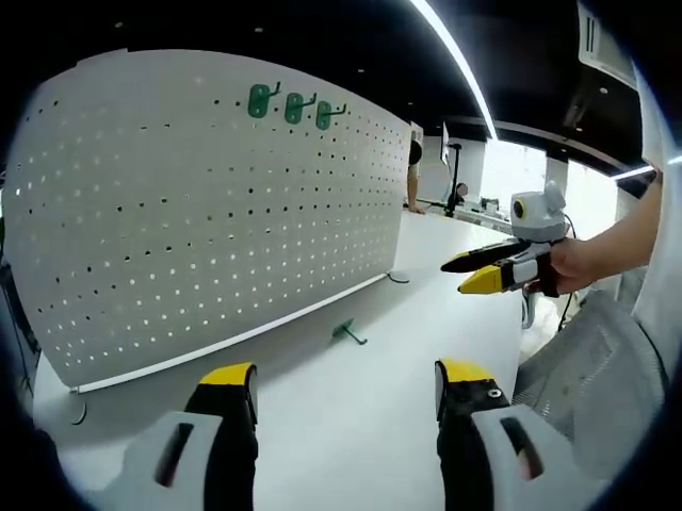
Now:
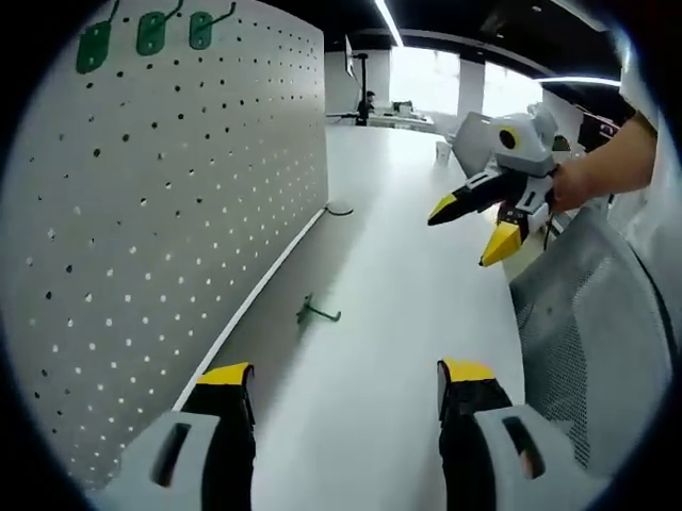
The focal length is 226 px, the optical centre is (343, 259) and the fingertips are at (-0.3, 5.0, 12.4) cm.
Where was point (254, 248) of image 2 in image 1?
[311, 280]
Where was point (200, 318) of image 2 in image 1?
[254, 305]
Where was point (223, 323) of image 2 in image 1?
[268, 319]
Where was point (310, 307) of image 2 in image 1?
[346, 329]
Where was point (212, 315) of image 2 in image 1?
[261, 309]
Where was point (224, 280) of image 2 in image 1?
[280, 290]
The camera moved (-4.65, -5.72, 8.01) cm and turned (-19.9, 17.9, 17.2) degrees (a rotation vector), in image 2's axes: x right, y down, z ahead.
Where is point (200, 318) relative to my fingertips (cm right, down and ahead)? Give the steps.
In image 1: (254, 305)
Lens distortion: too large to triangulate
Estimated depth ≈ 19.1 cm
Right of the camera ≈ -14.6 cm
Down from the camera ≈ 6.0 cm
Offset = (right, down, depth) - fingertips = (-14.6, 6.0, 19.1) - (-0.3, 5.0, 12.4) = (-14.3, 1.0, 6.7) cm
Between the fingers? no
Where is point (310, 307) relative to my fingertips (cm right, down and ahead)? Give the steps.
In image 1: (346, 329)
Lens distortion: small
Without the rotation = (346, 329) rotated by (19.9, -17.9, -17.2) degrees = (284, 257)
Parallax in y = 257 - 307 = -50 px
Pixels from centre = 257 - 259 = -2 px
Depth = (focal length · move down - pixels from centre · move ahead) / parallax = (226 · (-5.72) - (-2) · 8.01) / (-50) = (-1292.72 - (-16.02)) / (-50) = -1276.7 / (-50) = 25.5 cm
Right of the camera = (x - centre x) · depth / focal length = (310 - 343) · 25.5 / 226 = -3.7 cm
Down from the camera = (y - centre y) · depth / focal length = (307 - 259) · 25.5 / 226 = 5.4 cm
Offset = (right, down, depth) - fingertips = (-3.7, 5.4, 25.5) - (-0.3, 5.0, 12.4) = (-3.4, 0.4, 13.1) cm
Between the fingers? no
